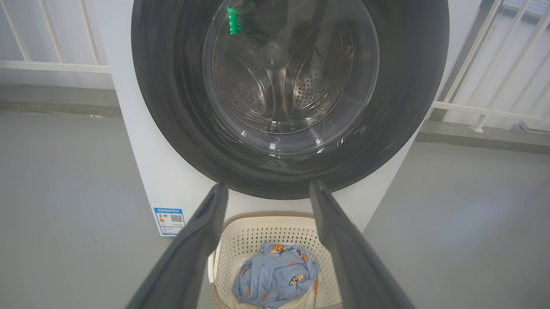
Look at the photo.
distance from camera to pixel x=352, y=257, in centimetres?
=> Roughly 6.8cm.
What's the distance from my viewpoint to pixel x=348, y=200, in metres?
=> It's about 0.525m away.
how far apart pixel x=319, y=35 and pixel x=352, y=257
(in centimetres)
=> It's about 37.1cm.
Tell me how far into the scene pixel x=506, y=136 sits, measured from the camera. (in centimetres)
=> Looks like 132.1cm.
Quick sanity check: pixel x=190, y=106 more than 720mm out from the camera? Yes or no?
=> no
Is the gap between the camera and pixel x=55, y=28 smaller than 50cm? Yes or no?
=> no
